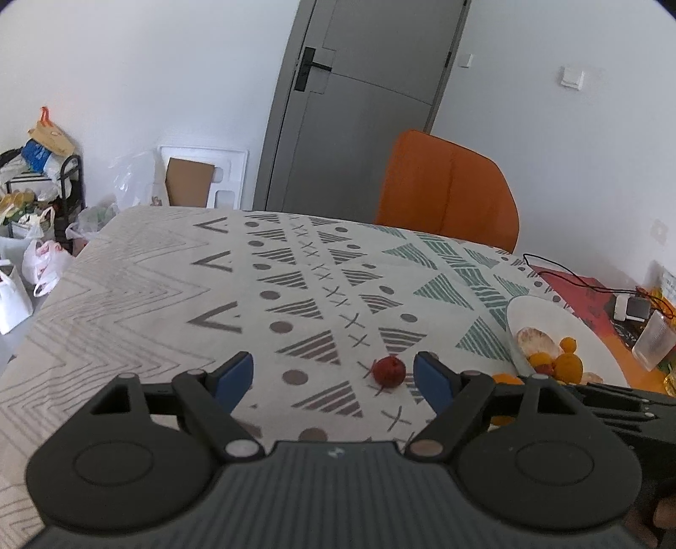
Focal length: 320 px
Distance of the spot at (142,188) from the lens?
113.8cm
Less than 9.3cm between the lens and the spot at (290,386)? Reply YES or NO.
NO
Give the depth of the spot at (548,389) relative to the camera.
7.9cm
Nearer to camera: the spot at (401,358), or the spot at (343,130)?
the spot at (401,358)
How far back from the lens is the spot at (218,349)?
20.6cm
Find the distance between the spot at (306,308) and the camera.
26.6cm
Please give distance of the spot at (401,358) from the spot at (306,308).
8.9cm
Estimate how far the spot at (290,386) lies from the spot at (343,130) in the physical scene.
148.4cm
